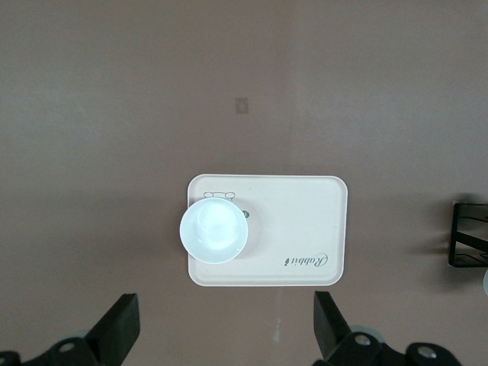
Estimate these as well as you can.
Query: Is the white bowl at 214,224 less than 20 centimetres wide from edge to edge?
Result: Yep.
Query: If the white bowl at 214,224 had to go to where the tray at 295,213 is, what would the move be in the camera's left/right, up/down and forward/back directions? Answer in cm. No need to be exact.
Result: 16 centimetres right, 2 centimetres up and 2 centimetres forward.
